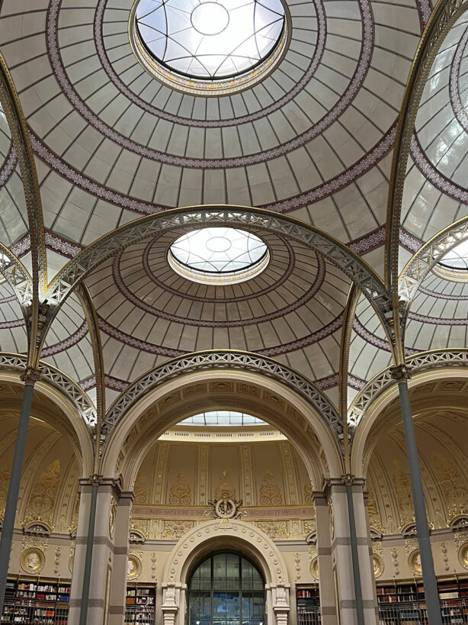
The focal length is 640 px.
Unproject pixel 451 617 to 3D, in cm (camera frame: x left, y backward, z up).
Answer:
(-826, -2526, -1156)

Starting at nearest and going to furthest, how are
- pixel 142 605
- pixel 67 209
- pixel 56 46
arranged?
pixel 56 46 < pixel 67 209 < pixel 142 605

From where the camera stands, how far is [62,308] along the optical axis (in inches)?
884

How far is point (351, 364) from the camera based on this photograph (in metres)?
23.2

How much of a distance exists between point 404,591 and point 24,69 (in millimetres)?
23573

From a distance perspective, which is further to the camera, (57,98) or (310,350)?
(310,350)

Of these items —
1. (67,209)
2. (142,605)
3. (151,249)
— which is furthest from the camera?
(142,605)

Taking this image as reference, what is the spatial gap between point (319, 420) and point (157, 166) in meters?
10.5

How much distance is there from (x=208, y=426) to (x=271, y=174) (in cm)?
1499

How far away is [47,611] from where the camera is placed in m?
26.0

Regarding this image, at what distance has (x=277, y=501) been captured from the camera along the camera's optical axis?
2918cm

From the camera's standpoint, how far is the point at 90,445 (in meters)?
22.1

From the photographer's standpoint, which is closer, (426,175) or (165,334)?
(426,175)

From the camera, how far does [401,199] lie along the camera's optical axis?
16.1 metres

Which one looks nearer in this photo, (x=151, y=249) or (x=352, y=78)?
(x=352, y=78)

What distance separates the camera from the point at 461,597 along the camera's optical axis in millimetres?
25492

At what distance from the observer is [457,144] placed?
17410 mm

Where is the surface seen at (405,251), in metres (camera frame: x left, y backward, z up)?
(-4.74, -17.79, 1.69)

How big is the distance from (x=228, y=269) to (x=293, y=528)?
486 inches

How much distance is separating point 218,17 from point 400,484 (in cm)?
2055

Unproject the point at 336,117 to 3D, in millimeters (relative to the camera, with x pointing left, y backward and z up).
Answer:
(-2699, -16760, 5137)

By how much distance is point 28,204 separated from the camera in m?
16.2

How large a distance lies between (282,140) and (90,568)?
14279 mm
